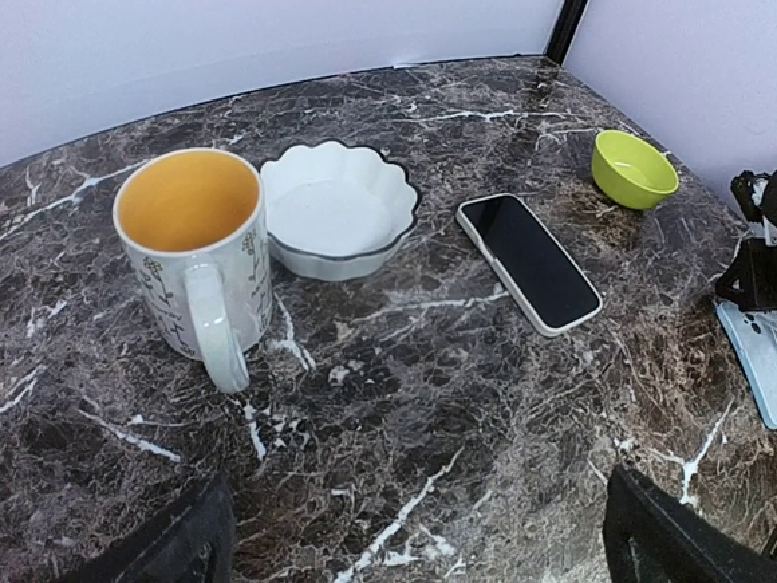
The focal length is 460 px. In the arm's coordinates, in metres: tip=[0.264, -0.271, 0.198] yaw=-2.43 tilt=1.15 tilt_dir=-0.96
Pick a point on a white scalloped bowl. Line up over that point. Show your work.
White scalloped bowl: pixel (342, 207)
Going straight down, the gripper lands at: (354, 563)
Error right in the picture ≈ -0.029 m
Error up in the picture ≈ 0.282 m
Picture right, in the arm's axes = (cos(yaw), sin(yaw)) = (cos(-2.43), sin(-2.43)) = (-0.757, -0.653)
Picture up, in the arm's axes = (-sin(yaw), cos(yaw)) = (0.653, -0.757)
Move = error right · picture right + error up · picture up = -0.029 · (-0.757, -0.653) + 0.282 · (0.653, -0.757) = (0.206, -0.195) m
Goal = tip + move = (0.264, -0.271) + (0.206, -0.195) = (0.470, -0.466) m
Length of the move = √(0.206² + (-0.195)²) = 0.284 m
Lined up before the move (within 0.02 m)? 0.284 ≥ 0.02, so no
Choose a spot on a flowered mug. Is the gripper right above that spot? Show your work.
Flowered mug: pixel (189, 213)
Going straight down, the gripper lands at: (354, 563)
Error right in the picture ≈ -0.127 m
Error up in the picture ≈ 0.187 m
Picture right, in the arm's axes = (cos(yaw), sin(yaw)) = (cos(-2.43), sin(-2.43)) = (-0.757, -0.653)
Picture up, in the arm's axes = (-sin(yaw), cos(yaw)) = (0.653, -0.757)
Move = error right · picture right + error up · picture up = -0.127 · (-0.757, -0.653) + 0.187 · (0.653, -0.757) = (0.218, -0.059) m
Goal = tip + move = (0.264, -0.271) + (0.218, -0.059) = (0.482, -0.330) m
Length of the move = √(0.218² + (-0.059)²) = 0.226 m
Lined up (within 0.02 m)? 0.226 ≥ 0.02, so no
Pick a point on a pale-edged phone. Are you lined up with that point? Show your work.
Pale-edged phone: pixel (532, 264)
Going straight down, the gripper lands at: (354, 563)
Error right in the picture ≈ 0.140 m
Error up in the picture ≈ 0.239 m
Picture right, in the arm's axes = (cos(yaw), sin(yaw)) = (cos(-2.43), sin(-2.43)) = (-0.757, -0.653)
Picture up, in the arm's axes = (-sin(yaw), cos(yaw)) = (0.653, -0.757)
Move = error right · picture right + error up · picture up = 0.140 · (-0.757, -0.653) + 0.239 · (0.653, -0.757) = (0.050, -0.272) m
Goal = tip + move = (0.264, -0.271) + (0.050, -0.272) = (0.314, -0.543) m
Length of the move = √(0.050² + (-0.272)²) = 0.277 m
Lined up (within 0.02 m)? 0.277 ≥ 0.02, so no
